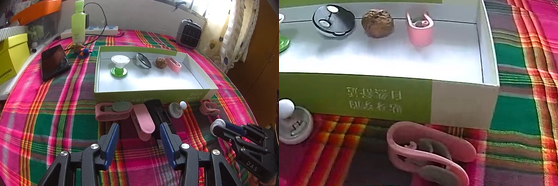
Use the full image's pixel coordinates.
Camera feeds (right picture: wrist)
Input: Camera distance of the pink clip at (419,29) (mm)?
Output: It's roughly 224 mm from the lens.
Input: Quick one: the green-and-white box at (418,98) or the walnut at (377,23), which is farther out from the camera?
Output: That's the walnut.
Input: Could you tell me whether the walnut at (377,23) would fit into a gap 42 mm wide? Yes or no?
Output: Yes
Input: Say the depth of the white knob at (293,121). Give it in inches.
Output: Its depth is about 6.5 in.
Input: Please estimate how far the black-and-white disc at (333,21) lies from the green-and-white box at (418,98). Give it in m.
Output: Estimated: 0.143 m.
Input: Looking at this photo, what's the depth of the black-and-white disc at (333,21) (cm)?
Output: Estimated at 25.3 cm.
